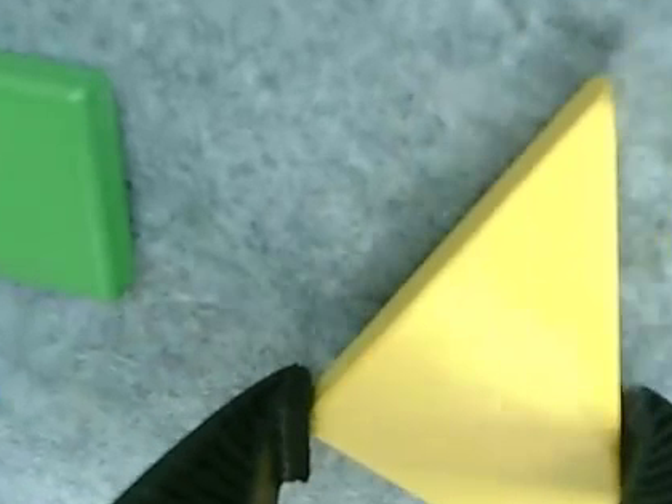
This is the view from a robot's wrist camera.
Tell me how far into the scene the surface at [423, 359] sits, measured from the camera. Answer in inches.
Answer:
About 4.1 in from the camera.
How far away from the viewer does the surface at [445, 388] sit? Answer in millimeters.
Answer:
The camera is 107 mm from the surface at [445, 388].
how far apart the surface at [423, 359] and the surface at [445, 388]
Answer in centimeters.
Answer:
0.6 cm
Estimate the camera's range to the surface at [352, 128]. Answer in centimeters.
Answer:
9.9 cm or so.
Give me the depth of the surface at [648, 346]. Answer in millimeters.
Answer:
It's about 106 mm away.
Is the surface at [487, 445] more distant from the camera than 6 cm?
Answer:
Yes.
